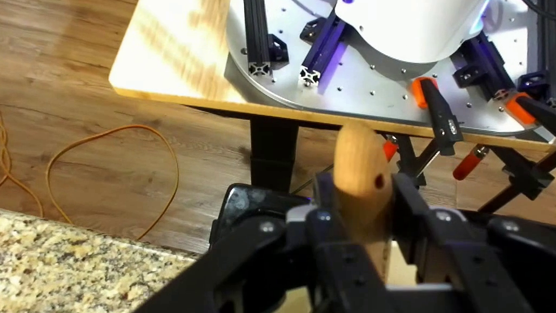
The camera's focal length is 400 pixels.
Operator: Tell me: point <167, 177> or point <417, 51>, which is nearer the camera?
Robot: point <417, 51>
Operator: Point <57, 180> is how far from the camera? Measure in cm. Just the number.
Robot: 134.9
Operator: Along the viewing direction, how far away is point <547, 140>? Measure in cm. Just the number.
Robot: 46.8
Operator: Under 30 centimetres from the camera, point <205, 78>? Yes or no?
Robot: No
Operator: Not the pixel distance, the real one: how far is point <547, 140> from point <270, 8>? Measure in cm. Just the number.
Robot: 38.1
